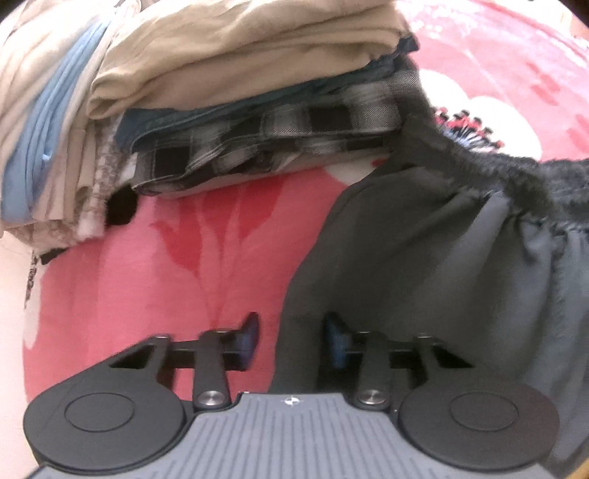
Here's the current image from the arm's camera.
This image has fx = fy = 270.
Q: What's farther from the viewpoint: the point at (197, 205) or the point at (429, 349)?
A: The point at (197, 205) is further.
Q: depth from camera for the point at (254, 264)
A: Estimated at 195 mm.
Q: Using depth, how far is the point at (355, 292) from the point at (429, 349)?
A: About 79 mm apart.
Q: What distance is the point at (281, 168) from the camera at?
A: 199 mm.
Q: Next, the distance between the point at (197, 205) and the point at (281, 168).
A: It's about 81 mm.
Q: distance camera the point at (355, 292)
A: Close to 155 mm.
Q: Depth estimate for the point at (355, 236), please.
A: The camera is 162 mm from the point at (355, 236).
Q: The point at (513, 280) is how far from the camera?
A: About 138 mm.
